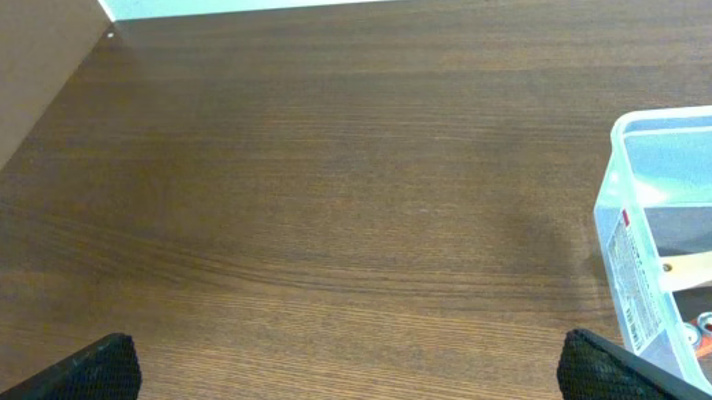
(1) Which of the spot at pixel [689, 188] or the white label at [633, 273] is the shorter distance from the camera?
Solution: I'd say the white label at [633, 273].
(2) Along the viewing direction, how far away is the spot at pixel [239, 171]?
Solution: Estimated at 46.2 cm.
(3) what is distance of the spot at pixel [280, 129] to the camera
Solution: That's 48.8 cm.
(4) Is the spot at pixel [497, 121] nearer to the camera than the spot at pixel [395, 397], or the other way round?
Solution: That would be the spot at pixel [395, 397].
